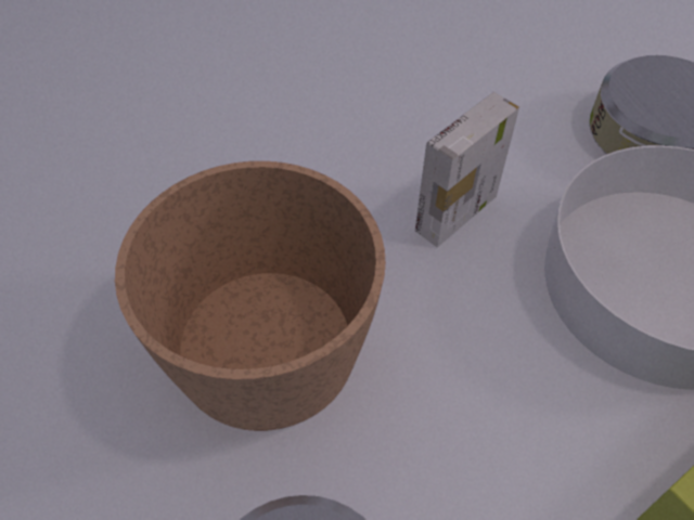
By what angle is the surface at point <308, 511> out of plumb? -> Around 90°
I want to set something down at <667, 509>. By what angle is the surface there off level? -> Around 90°
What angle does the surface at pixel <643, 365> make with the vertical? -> Around 4°
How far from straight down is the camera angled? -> Around 36°
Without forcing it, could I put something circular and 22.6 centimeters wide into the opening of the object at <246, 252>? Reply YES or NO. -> NO
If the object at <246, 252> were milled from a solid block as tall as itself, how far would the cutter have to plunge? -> Around 7.4 centimeters
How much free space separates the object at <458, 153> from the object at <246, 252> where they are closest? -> Around 5.5 centimeters
